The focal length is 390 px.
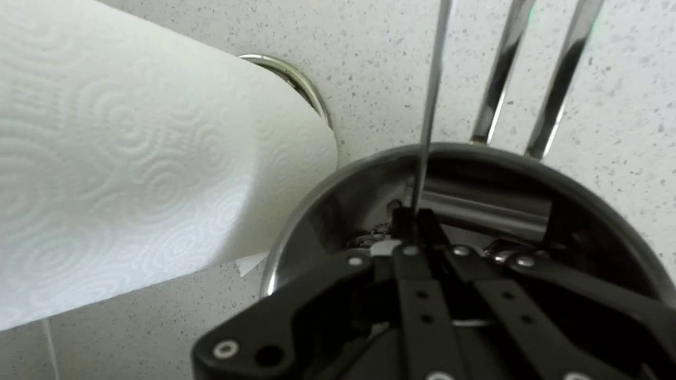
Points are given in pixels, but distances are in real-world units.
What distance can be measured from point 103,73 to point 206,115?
0.142 feet

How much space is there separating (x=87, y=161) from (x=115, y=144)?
1.1 cm

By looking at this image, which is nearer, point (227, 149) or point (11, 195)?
point (11, 195)

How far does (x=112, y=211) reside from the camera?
0.429 feet

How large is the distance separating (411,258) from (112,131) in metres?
0.10

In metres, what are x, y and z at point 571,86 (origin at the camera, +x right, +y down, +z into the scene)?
(0.132, -0.060, 0.221)

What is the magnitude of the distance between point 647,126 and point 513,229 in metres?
0.12

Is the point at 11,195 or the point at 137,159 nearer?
the point at 11,195

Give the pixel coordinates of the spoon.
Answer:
(430, 106)

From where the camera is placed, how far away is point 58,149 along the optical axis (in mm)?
110

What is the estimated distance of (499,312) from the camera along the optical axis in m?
0.09

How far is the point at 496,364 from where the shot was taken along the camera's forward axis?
8.4 centimetres

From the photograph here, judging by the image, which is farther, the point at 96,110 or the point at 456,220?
the point at 456,220

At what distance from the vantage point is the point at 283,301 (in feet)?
0.33

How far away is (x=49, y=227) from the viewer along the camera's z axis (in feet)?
0.38

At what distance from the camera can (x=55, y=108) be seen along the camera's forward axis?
0.358 feet

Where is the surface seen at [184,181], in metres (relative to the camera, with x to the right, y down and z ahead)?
(-0.062, -0.004, 0.154)

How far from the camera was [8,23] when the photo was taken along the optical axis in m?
0.10
